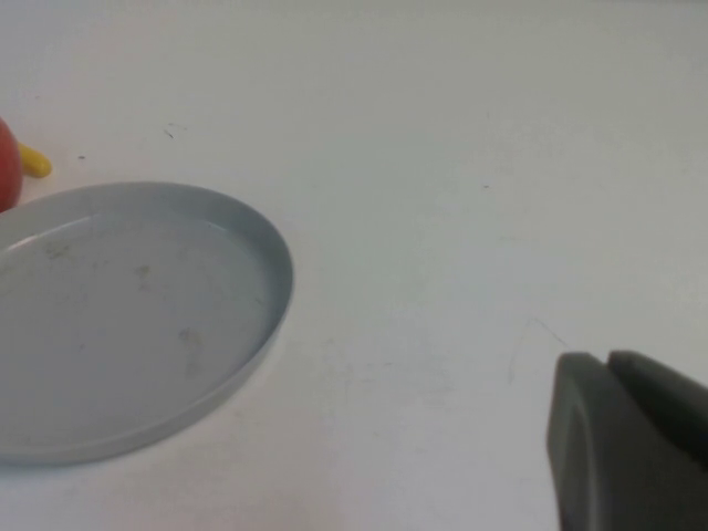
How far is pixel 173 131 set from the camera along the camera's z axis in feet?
1.611

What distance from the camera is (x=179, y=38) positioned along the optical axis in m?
0.629

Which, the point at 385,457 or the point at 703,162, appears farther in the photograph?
the point at 703,162

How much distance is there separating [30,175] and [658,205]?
401 millimetres

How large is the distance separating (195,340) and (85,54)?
39.1 centimetres

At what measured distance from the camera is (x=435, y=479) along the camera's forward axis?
0.881ft

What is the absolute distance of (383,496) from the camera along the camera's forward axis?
263 mm

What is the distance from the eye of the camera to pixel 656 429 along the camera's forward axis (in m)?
0.088

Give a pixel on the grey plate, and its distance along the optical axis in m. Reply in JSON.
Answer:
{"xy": [123, 320], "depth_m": 0.335}

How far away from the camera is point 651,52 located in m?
0.606

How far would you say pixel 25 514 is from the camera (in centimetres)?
25.5

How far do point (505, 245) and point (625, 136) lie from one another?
0.555ft

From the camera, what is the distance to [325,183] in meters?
0.438

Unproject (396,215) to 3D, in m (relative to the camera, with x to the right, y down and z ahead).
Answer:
(0.027, -0.040, 0.410)

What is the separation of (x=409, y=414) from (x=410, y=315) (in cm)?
6.3

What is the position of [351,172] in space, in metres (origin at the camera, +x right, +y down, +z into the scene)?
(0.000, -0.072, 0.448)

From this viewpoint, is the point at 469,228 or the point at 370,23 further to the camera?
the point at 370,23

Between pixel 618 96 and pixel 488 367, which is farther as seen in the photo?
pixel 618 96
